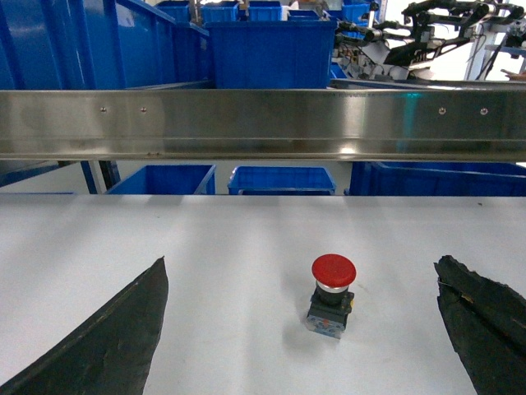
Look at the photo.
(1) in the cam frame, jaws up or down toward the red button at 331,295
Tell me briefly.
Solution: Shift down.
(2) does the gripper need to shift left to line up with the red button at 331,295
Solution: No.
